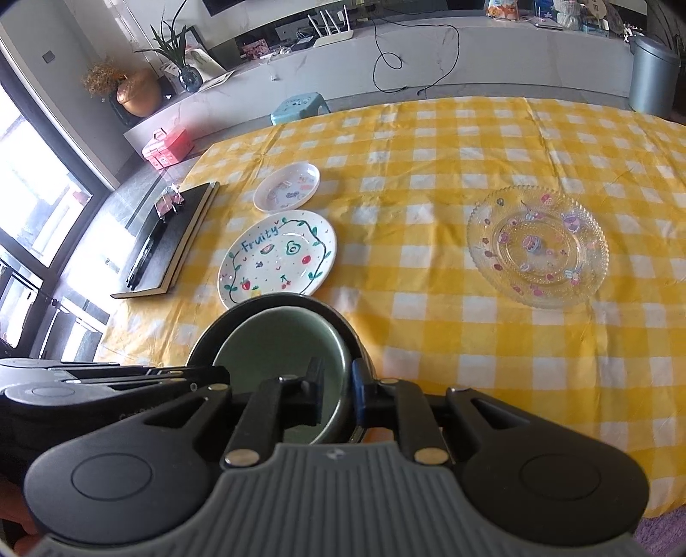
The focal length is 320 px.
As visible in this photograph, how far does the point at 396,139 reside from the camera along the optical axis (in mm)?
420

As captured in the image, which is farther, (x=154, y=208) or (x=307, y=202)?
(x=154, y=208)

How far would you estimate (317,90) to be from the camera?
138.9cm

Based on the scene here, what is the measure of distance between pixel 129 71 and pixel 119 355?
2214 millimetres

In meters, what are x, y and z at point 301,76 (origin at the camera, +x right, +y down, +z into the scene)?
(-0.177, -1.048, 1.329)

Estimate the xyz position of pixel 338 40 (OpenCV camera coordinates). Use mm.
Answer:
(2, -1133, 1149)

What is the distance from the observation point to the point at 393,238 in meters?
0.33

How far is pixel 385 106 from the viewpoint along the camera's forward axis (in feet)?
1.59

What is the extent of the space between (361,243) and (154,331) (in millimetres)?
288

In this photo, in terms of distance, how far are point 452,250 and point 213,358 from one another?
9.19 inches

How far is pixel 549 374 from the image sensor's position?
209mm

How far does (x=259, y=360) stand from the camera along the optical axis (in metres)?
0.18

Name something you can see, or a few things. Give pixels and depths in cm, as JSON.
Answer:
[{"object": "green bowl", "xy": [279, 347], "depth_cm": 17.8}, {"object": "black bowl", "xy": [275, 302], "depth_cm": 18.9}]

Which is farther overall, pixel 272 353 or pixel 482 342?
pixel 482 342

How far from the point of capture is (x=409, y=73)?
1.22 metres

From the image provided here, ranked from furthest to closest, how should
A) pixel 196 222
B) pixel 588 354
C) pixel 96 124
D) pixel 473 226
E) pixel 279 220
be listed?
pixel 96 124 > pixel 196 222 > pixel 279 220 > pixel 473 226 > pixel 588 354

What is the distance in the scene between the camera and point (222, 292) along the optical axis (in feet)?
1.14

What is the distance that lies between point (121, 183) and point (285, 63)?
1.59 meters
